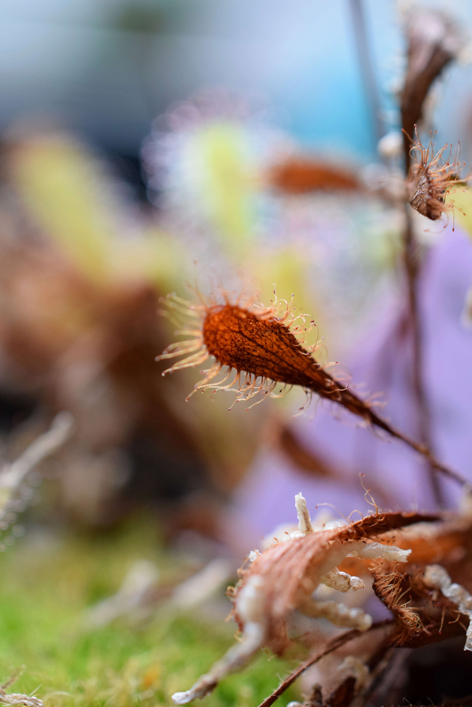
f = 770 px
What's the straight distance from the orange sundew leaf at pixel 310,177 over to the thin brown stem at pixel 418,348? Around 2.8 cm.
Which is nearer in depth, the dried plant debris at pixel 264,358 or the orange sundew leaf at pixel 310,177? The dried plant debris.
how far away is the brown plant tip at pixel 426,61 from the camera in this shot Around 6.3 cm.
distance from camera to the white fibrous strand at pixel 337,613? Around 4.9 cm.
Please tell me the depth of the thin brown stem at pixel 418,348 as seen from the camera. Around 7.1 cm.
